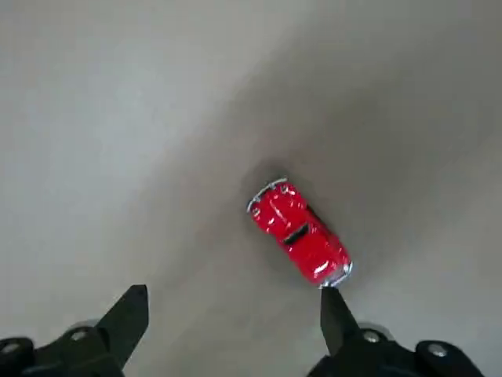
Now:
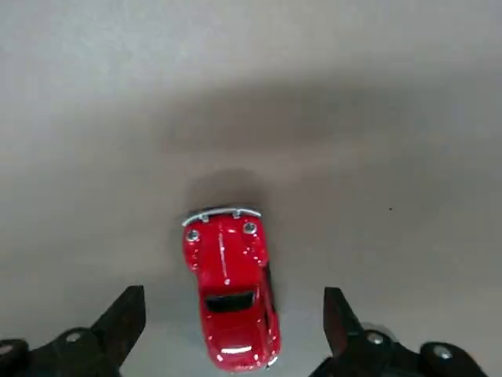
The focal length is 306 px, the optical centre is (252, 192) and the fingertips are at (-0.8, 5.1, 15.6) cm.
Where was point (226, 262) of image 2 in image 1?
[282, 216]
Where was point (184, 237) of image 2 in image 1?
[252, 216]
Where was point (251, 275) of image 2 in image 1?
[301, 216]
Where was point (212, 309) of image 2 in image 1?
[289, 244]
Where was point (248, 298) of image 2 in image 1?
[306, 229]
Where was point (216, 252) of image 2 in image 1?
[274, 213]
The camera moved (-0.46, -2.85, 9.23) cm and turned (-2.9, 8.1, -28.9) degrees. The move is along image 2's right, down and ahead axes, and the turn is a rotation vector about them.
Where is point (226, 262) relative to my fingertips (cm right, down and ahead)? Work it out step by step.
Match in image 1: (282, 216)
Lens distortion: small
Without the rotation = (282, 216) rotated by (2.9, -8.1, 28.9) degrees = (229, 202)
Shift in y = 202 − 262 = -60 px
Pixels from centre = 202 − 192 = 10 px
Depth = (focal length × move down − pixels from centre × move ahead) / shift = (306 × (-2.85) − 10 × 9.23) / (-60) = (-872.1 − 92.3) / (-60) = -964.4 / (-60) = 16.1 cm
Right of the camera = (x − centre x) × depth / focal length = (226 − 252) × 16.1 / 306 = -1.4 cm
Down from the camera = (y − centre y) × depth / focal length = (262 − 192) × 16.1 / 306 = 3.7 cm
Offset = (right, down, depth) − fingertips = (-1.4, 3.7, 16.1) − (-0.8, 5.1, 15.6) = (-0.6, -1.4, 0.5) cm
Would the fingertips close on that exact spot? maybe
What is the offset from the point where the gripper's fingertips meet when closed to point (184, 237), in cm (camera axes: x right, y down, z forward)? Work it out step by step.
Match in image 1: (252, 216)
Lens distortion: small
Without the rotation = (252, 216) rotated by (2.9, -8.1, 28.9) degrees = (202, 187)
Shift in y = 187 − 237 = -50 px
Pixels from centre = 187 − 192 = -5 px
Depth = (focal length × move down − pixels from centre × move ahead) / shift = (306 × (-2.85) − (-5) × 9.23) / (-50) = (-872.1 − (-46.15)) / (-50) = -825.95 / (-50) = 16.5 cm
Right of the camera = (x − centre x) × depth / focal length = (184 − 252) × 16.5 / 306 = -3.7 cm
Down from the camera = (y − centre y) × depth / focal length = (237 − 192) × 16.5 / 306 = 2.4 cm
Offset = (right, down, depth) − fingertips = (-3.7, 2.4, 16.5) − (-0.8, 5.1, 15.6) = (-2.9, -2.7, 0.9) cm
Would the fingertips close on that exact spot? no
